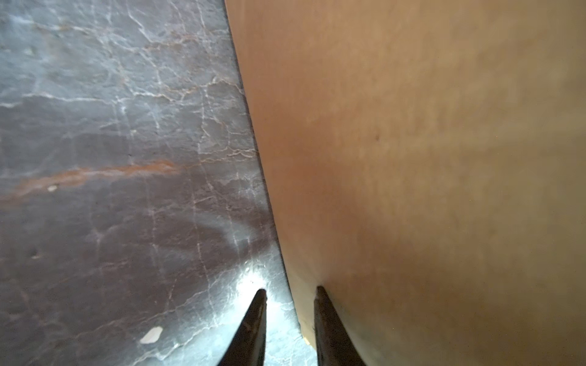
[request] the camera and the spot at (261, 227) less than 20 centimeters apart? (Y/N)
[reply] Y
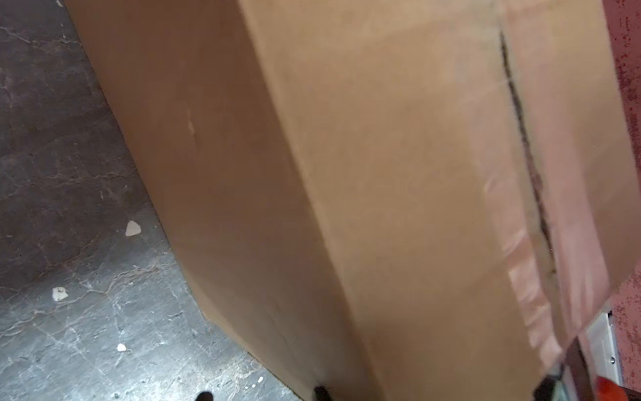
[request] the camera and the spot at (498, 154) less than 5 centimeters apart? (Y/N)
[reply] N
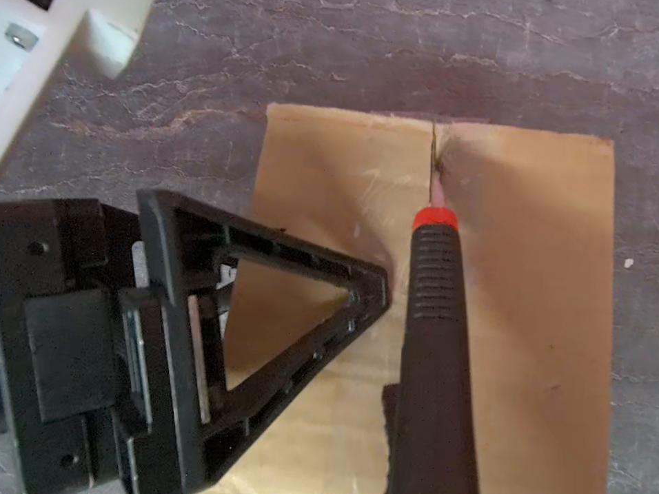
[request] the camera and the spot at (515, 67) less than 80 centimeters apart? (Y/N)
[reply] Y
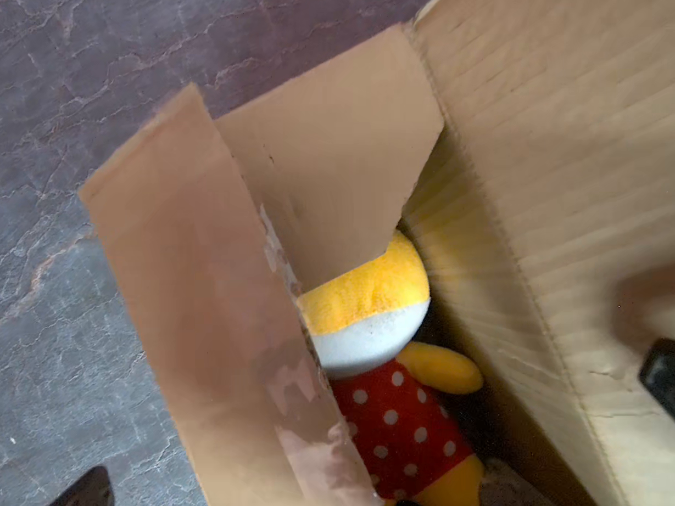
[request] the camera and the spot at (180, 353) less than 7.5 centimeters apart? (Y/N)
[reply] N
